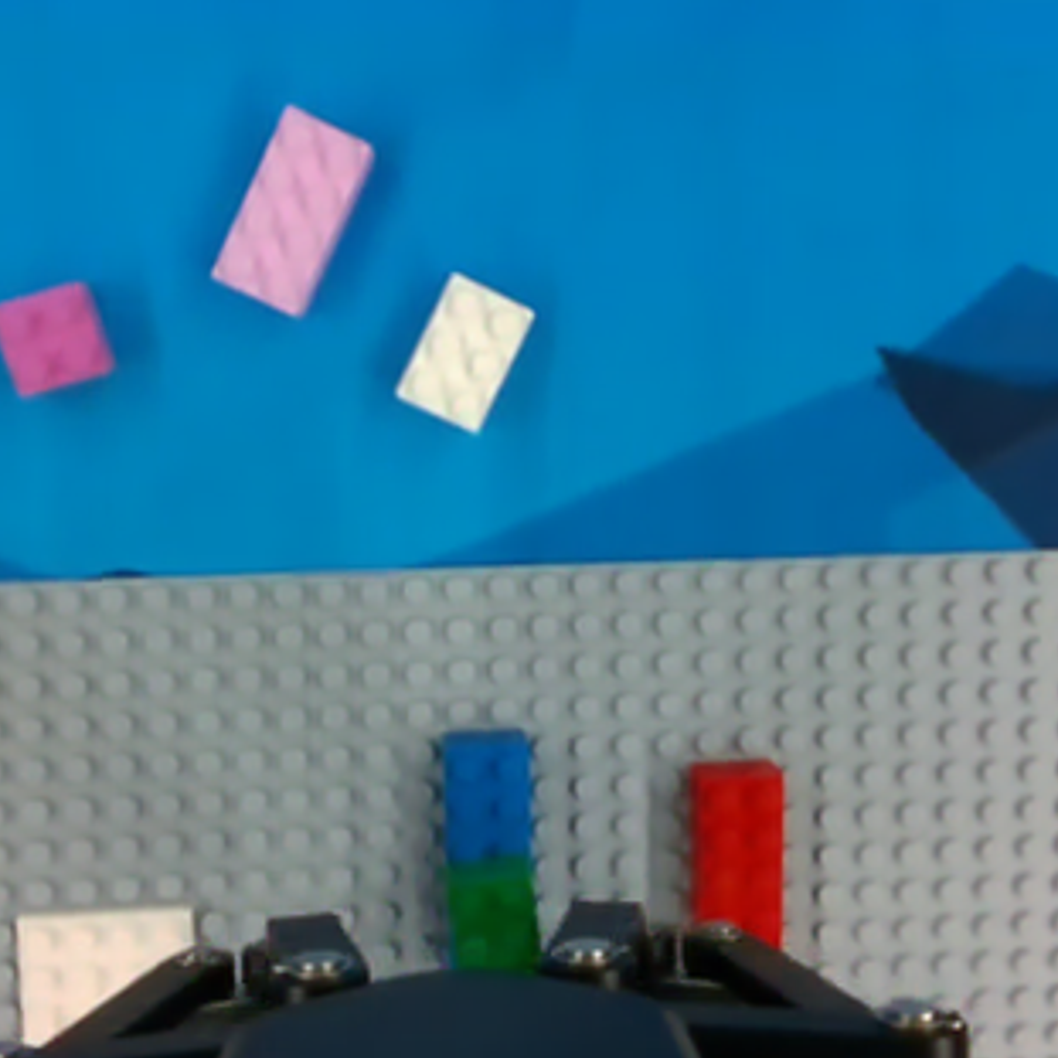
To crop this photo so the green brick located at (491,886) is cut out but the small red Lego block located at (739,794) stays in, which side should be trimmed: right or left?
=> left
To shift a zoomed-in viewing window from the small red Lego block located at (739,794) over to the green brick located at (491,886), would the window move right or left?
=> left
